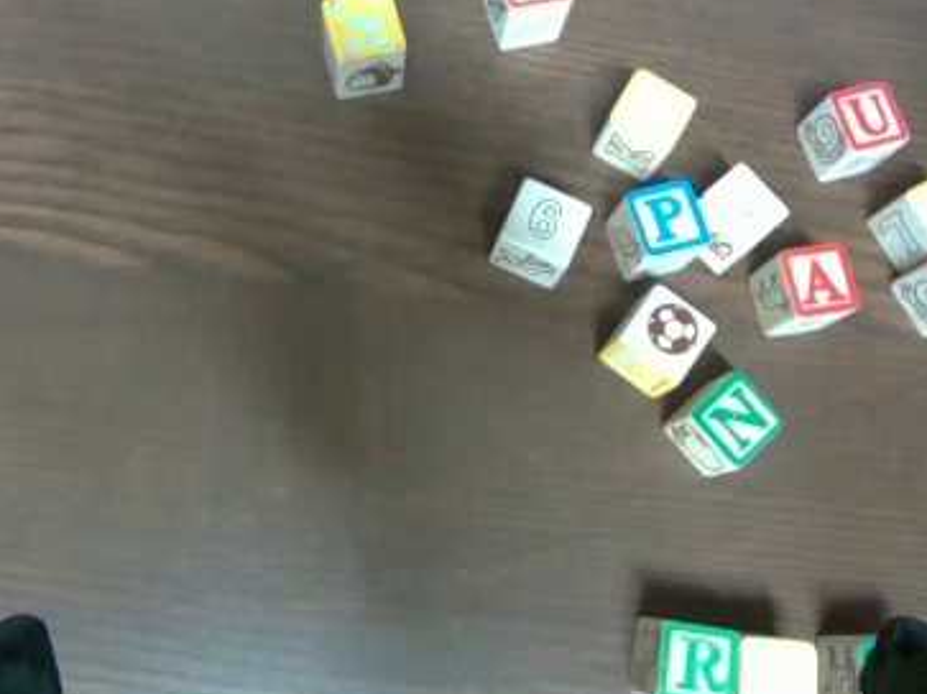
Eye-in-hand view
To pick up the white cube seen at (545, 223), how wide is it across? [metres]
That'd be about 0.029 m.
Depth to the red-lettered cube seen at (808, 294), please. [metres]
Looks like 0.338 m.
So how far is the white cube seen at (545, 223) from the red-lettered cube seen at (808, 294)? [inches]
Roughly 4.4 in.
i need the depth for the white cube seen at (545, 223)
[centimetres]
It's roughly 33.1 cm from the lens.
